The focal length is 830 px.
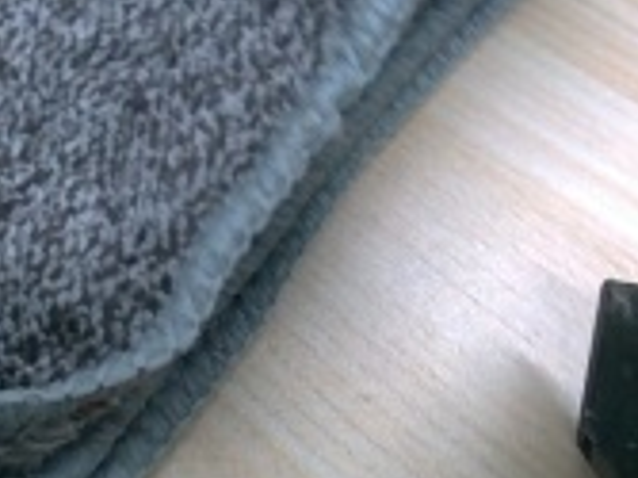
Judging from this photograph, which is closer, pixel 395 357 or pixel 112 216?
pixel 112 216

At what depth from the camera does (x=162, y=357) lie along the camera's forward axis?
0.267 feet

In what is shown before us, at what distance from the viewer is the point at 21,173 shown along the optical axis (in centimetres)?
8.5

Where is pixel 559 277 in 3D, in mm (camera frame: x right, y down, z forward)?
(32, 5, 118)

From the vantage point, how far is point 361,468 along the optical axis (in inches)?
4.09

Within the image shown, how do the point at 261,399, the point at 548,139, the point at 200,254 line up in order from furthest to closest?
1. the point at 548,139
2. the point at 261,399
3. the point at 200,254

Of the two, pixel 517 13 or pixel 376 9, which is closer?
pixel 376 9

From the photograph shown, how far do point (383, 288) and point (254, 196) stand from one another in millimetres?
35

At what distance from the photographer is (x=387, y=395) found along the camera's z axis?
10.8 centimetres

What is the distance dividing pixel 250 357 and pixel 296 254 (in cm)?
1.5

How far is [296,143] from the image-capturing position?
0.086 metres

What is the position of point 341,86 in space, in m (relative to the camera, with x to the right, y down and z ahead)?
(0.002, -0.016, 0.088)

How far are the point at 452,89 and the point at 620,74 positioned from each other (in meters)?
0.025

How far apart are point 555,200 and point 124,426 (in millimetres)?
69

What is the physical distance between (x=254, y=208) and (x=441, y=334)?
3.9cm

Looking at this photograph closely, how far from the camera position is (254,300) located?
0.109m

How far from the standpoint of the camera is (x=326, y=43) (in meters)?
0.089

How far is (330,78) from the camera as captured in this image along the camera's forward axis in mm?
88

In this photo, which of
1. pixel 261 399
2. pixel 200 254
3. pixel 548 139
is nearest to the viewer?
pixel 200 254

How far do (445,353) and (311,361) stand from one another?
1.7cm

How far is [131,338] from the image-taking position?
0.082m

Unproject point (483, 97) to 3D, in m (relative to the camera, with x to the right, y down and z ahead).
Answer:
(0.024, -0.021, 0.130)
